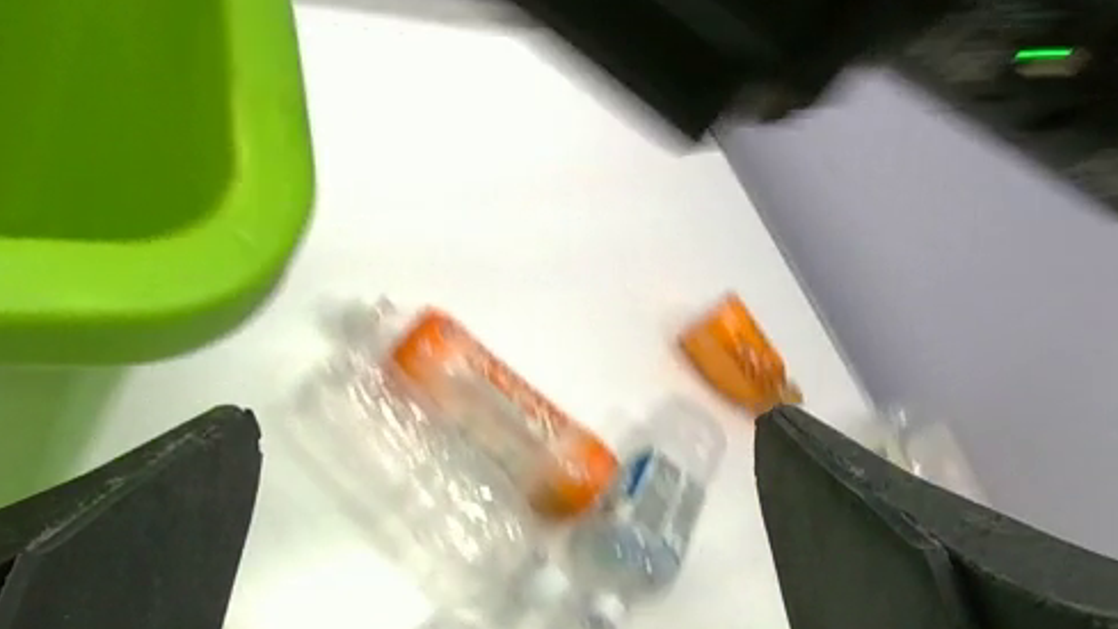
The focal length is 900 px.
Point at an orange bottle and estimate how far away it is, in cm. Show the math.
Location: (563, 465)
Opposite edges: (413, 320), (593, 499)
Size in the image = sqrt((593 - 413)^2 + (499 - 320)^2) = 254 px
Physical size: about 17.1 cm
Distance = focal length * physical size / size in the image = 900 * 17.1 / 254 = 60.6 cm
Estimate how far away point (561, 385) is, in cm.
71.4
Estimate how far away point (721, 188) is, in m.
0.981
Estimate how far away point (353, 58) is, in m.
0.796
